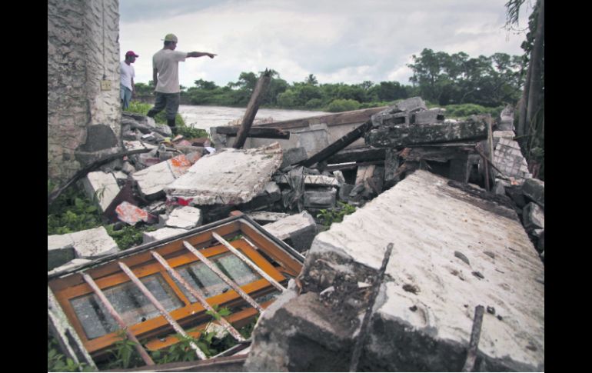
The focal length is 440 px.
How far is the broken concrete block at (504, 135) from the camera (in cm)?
746.9
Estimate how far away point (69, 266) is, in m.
2.999
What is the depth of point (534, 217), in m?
4.246
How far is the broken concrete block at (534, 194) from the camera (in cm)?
460.9
